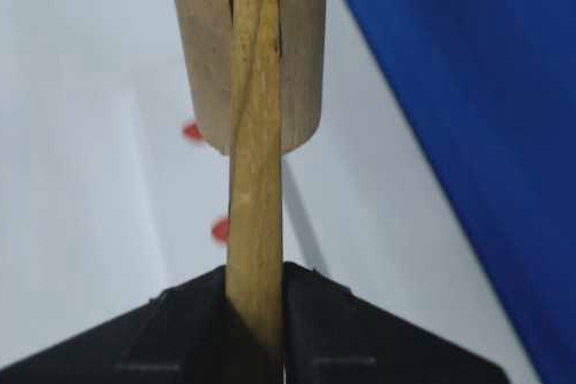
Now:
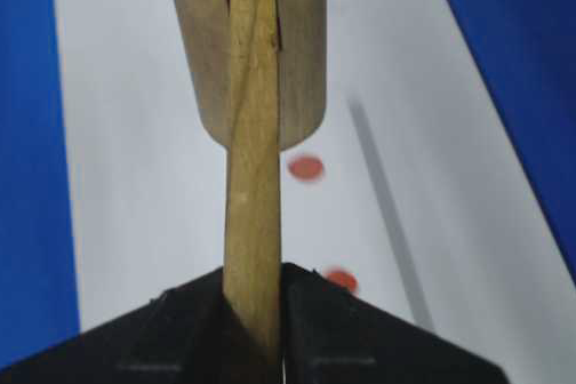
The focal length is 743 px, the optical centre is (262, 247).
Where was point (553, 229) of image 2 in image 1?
[438, 174]
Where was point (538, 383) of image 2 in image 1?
[426, 311]
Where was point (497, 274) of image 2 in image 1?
[386, 217]
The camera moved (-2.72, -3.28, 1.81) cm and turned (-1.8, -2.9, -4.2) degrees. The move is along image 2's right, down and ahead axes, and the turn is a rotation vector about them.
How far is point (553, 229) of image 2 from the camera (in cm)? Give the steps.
Same point in image 1: (438, 174)
Lens distortion: small
Corrected for the turn = (438, 174) rotated by (1.8, 2.9, 4.2) degrees = (485, 164)
Shift in x = 485 - 553 = -68 px
Pixels from centre = 485 - 262 = 223 px
Depth = (focal length * move right - pixels from centre * move ahead) / shift = (743 * (-2.72) - 223 * 1.81) / (-68) = (-2020.96 - 403.63) / (-68) = -2424.59 / (-68) = 35.7 cm
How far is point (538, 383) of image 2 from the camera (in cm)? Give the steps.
Same point in image 1: (426, 311)
Lens distortion: small
Corrected for the turn = (426, 311) rotated by (1.8, 2.9, 4.2) degrees = (461, 302)
Shift in y = 302 - 383 = -81 px
Pixels from centre = 302 - 247 = 55 px
Depth = (focal length * move down - pixels from centre * move ahead) / shift = (743 * (-3.28) - 55 * 1.81) / (-81) = (-2437.04 - 99.55) / (-81) = -2536.59 / (-81) = 31.3 cm
